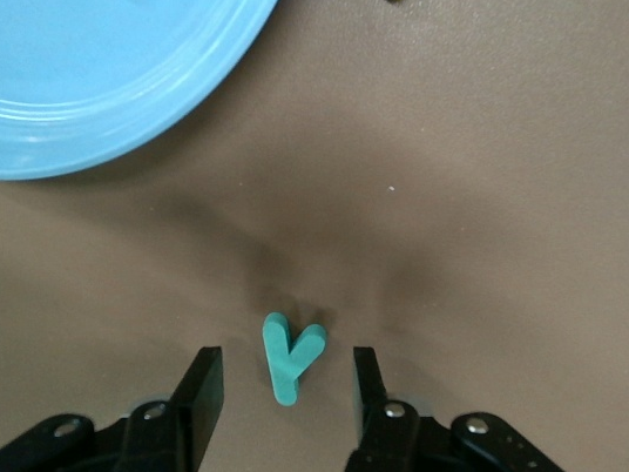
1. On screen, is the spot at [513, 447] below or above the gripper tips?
Below
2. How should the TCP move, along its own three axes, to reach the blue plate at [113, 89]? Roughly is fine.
Left: 2 inches, then up: 4 inches, then back: 0 inches
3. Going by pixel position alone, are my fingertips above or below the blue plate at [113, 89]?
Below
